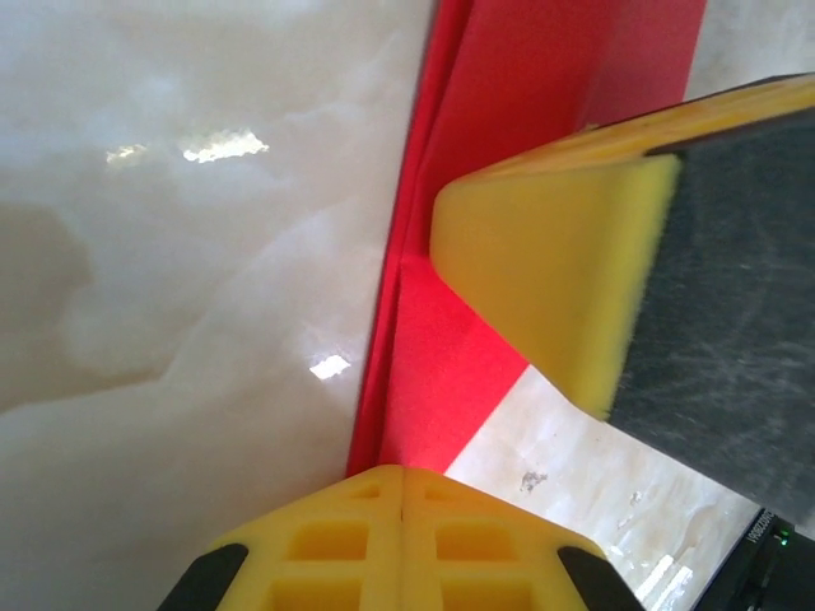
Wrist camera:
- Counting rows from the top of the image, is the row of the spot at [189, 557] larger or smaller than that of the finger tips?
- larger
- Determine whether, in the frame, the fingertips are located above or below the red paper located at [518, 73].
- below
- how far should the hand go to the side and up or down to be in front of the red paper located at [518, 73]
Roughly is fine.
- right 21 mm, up 71 mm
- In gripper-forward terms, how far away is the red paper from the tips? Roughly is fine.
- 35 mm
